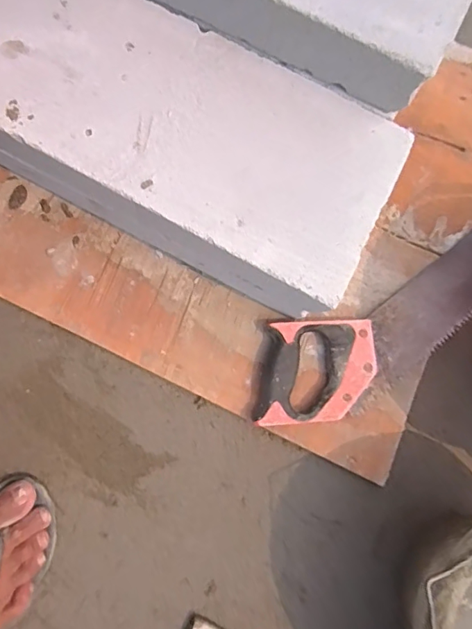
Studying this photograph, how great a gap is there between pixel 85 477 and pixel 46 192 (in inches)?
13.30

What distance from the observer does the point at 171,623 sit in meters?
0.557

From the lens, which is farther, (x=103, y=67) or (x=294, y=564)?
(x=294, y=564)

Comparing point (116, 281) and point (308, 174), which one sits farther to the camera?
point (116, 281)

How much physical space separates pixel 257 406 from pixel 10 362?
29.1 centimetres

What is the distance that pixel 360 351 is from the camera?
58.5 cm

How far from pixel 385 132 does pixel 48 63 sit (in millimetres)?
343

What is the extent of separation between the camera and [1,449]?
54.4 cm

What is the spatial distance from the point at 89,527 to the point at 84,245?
314 millimetres

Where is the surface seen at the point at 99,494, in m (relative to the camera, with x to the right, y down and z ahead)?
(-0.156, 0.194, 0.559)

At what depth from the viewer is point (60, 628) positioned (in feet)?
1.780

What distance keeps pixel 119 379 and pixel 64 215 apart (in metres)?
0.210

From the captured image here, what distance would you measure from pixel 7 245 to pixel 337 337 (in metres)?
0.407

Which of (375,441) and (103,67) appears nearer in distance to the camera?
(103,67)

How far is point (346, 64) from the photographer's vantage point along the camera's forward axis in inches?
17.27

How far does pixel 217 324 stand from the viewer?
585mm

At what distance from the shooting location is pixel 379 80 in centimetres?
44.0

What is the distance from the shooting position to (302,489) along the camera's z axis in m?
0.598

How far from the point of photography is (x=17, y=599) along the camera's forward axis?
512 millimetres

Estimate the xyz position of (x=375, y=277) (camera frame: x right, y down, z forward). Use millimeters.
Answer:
(167, -52, 618)

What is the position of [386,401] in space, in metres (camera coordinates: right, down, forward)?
(0.167, 0.093, 0.602)
